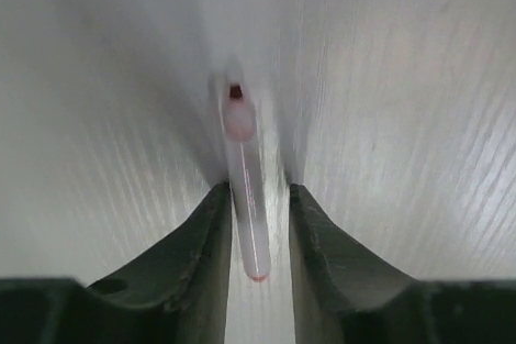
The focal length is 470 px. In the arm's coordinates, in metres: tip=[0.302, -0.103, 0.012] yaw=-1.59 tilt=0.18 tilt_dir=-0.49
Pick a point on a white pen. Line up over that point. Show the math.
White pen: at (237, 111)
Where the gripper would land: (259, 192)
Gap right in the image ≈ -0.006 m
Gap up in the image ≈ 0.033 m
Image right, in the arm's axes = (cos(yaw), sin(yaw)) = (cos(-1.59), sin(-1.59)) = (-0.019, -1.000)
Image up, in the arm's axes = (-sin(yaw), cos(yaw)) = (1.000, -0.019)
Move = gap right * image right + gap up * image up = -0.006 * (-0.019, -1.000) + 0.033 * (1.000, -0.019) = (0.033, 0.005) m
Target = tip + move = (0.302, -0.103) + (0.033, 0.005) = (0.335, -0.098) m
Length of the move = sqrt(0.033^2 + 0.005^2) = 0.033 m
Lined up before the move (within 0.02 m)? 0.033 >= 0.02, so no
